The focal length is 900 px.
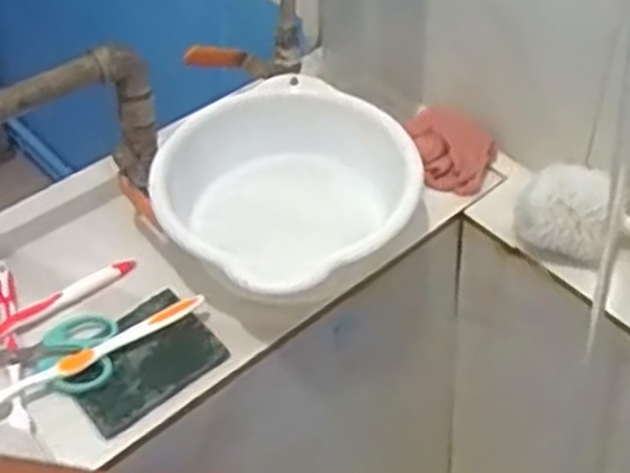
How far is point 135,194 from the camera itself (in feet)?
2.371

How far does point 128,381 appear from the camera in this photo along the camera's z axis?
646 millimetres

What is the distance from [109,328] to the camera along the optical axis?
667mm

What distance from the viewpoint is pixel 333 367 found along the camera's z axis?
0.755 meters

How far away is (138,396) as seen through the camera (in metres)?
0.642

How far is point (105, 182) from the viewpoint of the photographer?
798mm

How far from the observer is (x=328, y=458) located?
0.799 metres

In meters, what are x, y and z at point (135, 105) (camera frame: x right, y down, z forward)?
(-0.137, -0.103, 0.687)

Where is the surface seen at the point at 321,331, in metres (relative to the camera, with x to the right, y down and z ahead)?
(0.006, 0.073, 0.730)

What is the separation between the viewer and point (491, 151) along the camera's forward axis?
31.05 inches

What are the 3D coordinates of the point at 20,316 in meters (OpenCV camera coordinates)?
(-0.216, 0.056, 0.674)

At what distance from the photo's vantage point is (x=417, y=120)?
2.700ft
